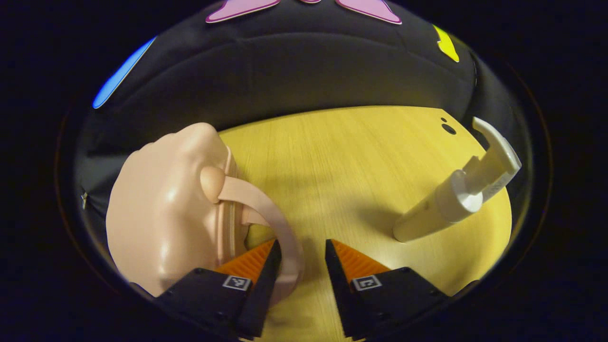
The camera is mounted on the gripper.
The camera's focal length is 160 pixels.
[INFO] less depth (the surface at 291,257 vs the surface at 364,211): the surface at 291,257
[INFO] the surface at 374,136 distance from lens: 31 centimetres
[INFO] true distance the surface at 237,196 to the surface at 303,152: 19 centimetres
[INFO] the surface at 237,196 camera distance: 14 centimetres
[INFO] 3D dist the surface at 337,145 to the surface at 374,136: 9 centimetres
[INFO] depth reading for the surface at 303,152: 30 centimetres
